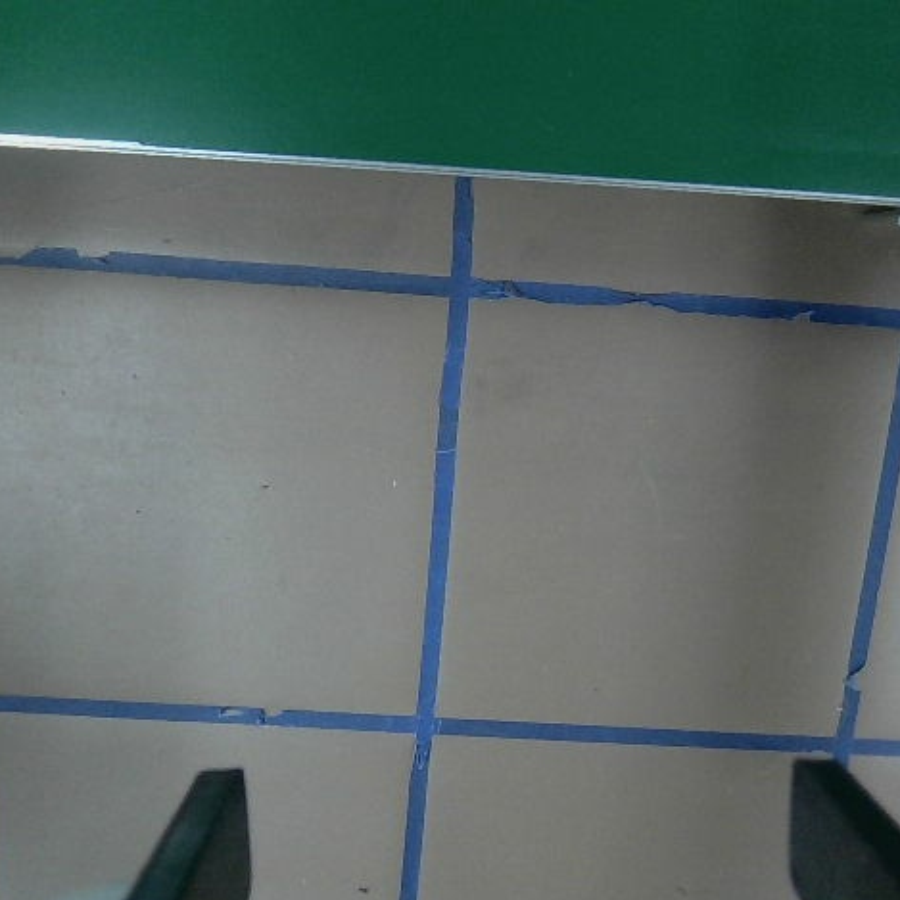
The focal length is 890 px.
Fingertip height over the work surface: 31.5 cm
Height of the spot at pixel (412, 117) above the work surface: 7.3 cm
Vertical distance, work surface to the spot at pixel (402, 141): 7.3 cm
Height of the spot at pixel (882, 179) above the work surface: 7.4 cm
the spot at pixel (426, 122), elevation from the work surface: 7.3 cm
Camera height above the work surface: 46.1 cm
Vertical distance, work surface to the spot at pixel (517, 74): 7.1 cm
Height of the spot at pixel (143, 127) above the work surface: 7.3 cm
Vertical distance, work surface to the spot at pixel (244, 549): 0.0 cm
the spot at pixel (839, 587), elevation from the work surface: 0.0 cm
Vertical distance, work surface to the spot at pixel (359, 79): 7.1 cm
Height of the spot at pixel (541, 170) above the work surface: 7.4 cm
